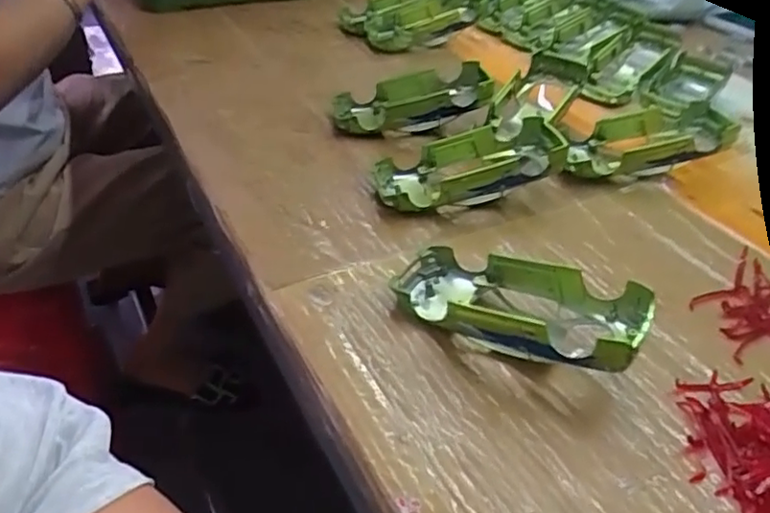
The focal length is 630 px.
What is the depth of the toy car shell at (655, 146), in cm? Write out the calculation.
Opposite edges: (567, 157), (740, 126)
Physical size ≈ 13.9 cm
Size in the image = sqrt((740 - 567)^2 + (157 - 126)^2) = 176 px
Distance = focal length * physical size / size in the image = 630 * 13.9 / 176 = 49.8 cm
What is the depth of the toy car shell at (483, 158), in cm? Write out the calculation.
Opposite edges: (377, 198), (565, 137)
Physical size ≈ 14.3 cm
Size in the image = sqrt((565 - 377)^2 + (198 - 137)^2) = 198 px
Distance = focal length * physical size / size in the image = 630 * 14.3 / 198 = 45.5 cm
